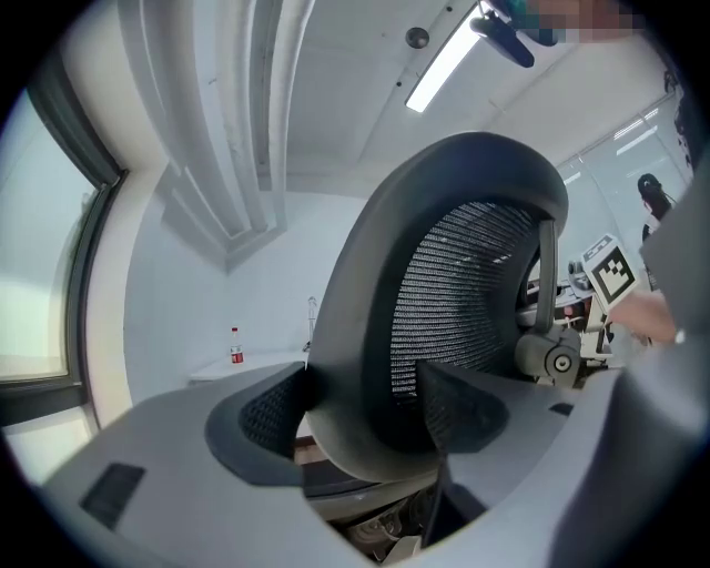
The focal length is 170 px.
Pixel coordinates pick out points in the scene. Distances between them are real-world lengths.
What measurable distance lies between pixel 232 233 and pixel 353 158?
1.843 metres

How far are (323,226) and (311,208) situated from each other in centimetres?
26.2

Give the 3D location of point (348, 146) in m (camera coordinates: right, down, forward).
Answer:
(-0.145, -1.830, 1.898)

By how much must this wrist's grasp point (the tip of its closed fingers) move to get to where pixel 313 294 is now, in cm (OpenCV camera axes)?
(-42.2, 5.9, 135.3)

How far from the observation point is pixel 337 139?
1.784 metres

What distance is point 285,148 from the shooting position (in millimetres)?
727

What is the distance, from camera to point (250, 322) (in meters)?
1.225

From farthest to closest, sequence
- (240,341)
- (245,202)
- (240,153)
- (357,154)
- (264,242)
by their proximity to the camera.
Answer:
1. (357,154)
2. (264,242)
3. (240,341)
4. (245,202)
5. (240,153)

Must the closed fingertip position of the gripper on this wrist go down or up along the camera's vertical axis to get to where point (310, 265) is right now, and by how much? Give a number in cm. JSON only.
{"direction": "up", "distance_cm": 20.6}

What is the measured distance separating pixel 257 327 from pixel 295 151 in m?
2.238

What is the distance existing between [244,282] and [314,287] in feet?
2.037

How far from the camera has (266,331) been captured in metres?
1.258

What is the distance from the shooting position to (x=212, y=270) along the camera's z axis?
3.246ft

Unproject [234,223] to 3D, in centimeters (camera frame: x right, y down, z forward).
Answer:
(-109.6, -51.5, 122.4)

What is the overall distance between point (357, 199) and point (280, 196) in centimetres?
106.3

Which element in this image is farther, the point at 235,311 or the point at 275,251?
the point at 275,251

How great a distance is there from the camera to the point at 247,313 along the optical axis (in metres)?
1.235

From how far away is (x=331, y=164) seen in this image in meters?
2.044

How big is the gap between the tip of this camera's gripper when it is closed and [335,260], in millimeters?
1544

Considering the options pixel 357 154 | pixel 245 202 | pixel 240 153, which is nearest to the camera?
pixel 240 153

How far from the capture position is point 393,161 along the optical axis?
91.75 inches

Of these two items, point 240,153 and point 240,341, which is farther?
point 240,341

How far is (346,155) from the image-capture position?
2.024 m

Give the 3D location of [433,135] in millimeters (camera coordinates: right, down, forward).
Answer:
(1072, -2137, 1858)

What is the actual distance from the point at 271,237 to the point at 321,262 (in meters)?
0.534

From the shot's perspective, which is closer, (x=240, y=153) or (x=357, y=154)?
(x=240, y=153)
